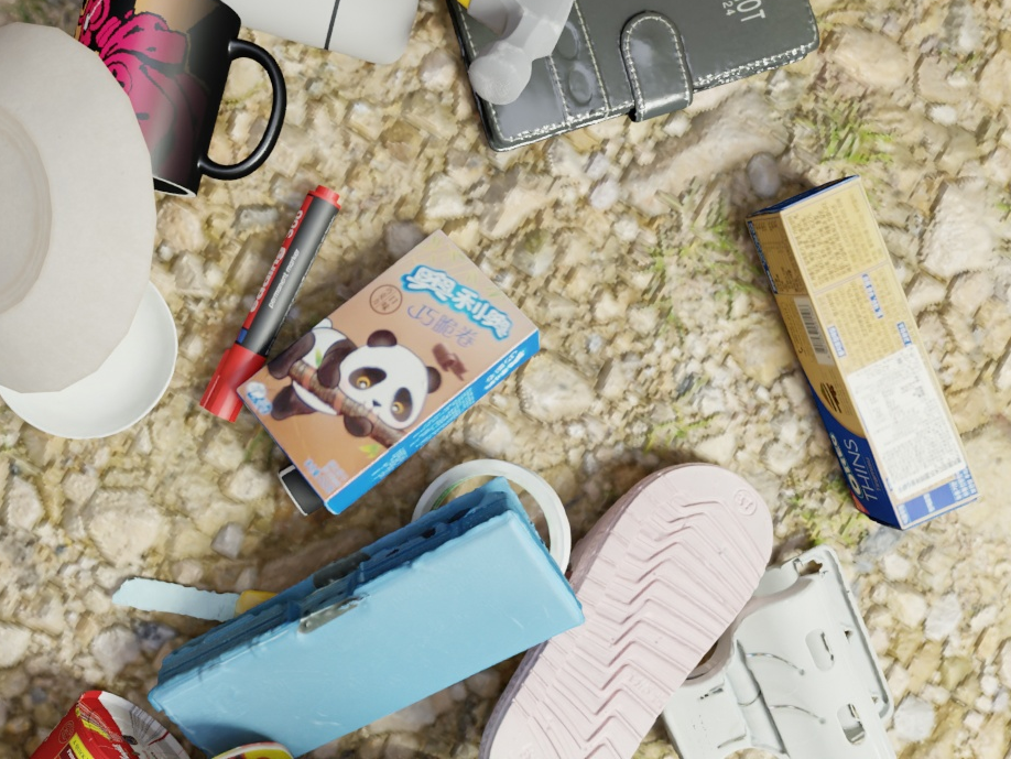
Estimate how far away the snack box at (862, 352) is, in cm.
61.1
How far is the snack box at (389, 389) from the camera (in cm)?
56.8
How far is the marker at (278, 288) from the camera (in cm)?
58.7
